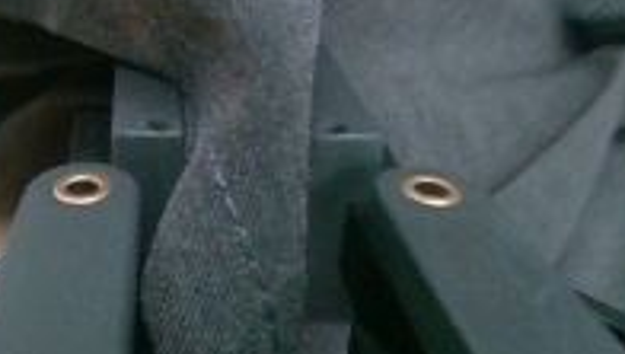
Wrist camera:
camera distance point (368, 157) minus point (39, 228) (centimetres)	2.1
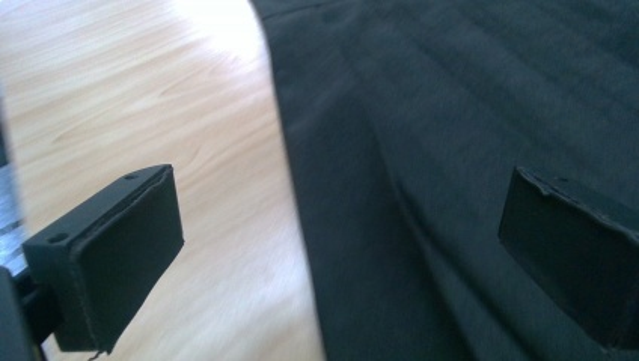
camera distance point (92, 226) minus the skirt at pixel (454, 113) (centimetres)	-15.4
